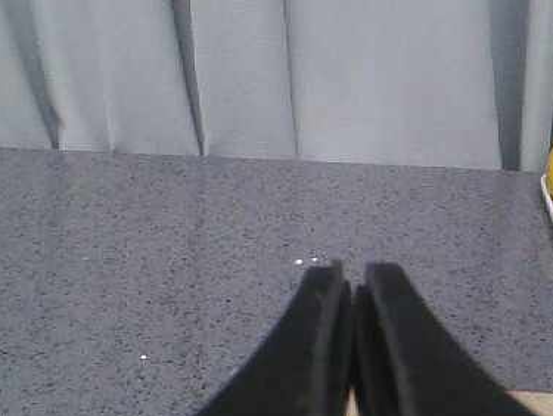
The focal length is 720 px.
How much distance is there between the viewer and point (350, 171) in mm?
651

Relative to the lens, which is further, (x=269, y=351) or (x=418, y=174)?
(x=418, y=174)

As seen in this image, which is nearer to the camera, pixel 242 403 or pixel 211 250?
pixel 242 403

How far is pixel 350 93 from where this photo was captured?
0.644 metres

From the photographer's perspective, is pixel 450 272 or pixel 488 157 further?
pixel 488 157

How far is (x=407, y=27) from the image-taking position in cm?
60.6

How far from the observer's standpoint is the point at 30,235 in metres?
0.558

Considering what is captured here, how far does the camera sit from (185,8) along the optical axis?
0.629 meters

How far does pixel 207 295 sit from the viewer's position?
48.1 centimetres

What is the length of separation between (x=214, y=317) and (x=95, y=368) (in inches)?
2.92

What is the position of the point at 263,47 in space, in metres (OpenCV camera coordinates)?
(-0.012, -0.140, 0.627)

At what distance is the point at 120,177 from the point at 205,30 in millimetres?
148

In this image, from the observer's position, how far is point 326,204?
1.955 feet

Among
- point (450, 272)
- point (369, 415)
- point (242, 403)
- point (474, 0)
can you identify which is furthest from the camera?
point (474, 0)

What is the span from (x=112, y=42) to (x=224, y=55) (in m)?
0.098

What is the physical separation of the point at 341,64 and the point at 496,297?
26.4cm

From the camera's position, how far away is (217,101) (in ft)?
2.159

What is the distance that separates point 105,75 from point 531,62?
377mm

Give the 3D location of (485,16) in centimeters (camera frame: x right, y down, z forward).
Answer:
(17.7, -16.2, 59.1)

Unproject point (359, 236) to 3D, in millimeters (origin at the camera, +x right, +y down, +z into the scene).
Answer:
(62, 22, 545)

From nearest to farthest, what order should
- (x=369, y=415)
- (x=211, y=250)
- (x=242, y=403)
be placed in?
1. (x=242, y=403)
2. (x=369, y=415)
3. (x=211, y=250)

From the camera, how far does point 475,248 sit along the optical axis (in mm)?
524
